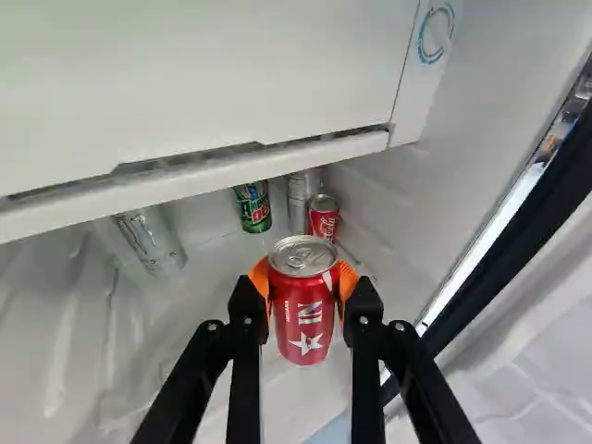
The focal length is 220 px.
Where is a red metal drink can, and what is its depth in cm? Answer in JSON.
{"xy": [305, 325], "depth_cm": 16.8}
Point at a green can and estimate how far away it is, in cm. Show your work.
Pixel: (252, 206)
Edges: (241, 210), (269, 204)
Size in the image = sqrt((269 - 241)^2 + (210 - 204)^2) = 29 px
Real size ≈ 5.4 cm
Depth = focal length * real size / size in the image = 220 * 5.4 / 29 = 41.0 cm
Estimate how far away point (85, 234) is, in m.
0.324
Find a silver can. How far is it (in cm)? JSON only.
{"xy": [149, 239], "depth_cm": 32.4}
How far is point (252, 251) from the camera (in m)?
0.461
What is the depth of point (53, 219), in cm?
11.2
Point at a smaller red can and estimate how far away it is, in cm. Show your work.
Pixel: (324, 219)
Edges: (308, 214), (338, 219)
Size in the image = sqrt((338 - 308)^2 + (219 - 214)^2) = 30 px
Real size ≈ 5.3 cm
Depth = focal length * real size / size in the image = 220 * 5.3 / 30 = 38.9 cm
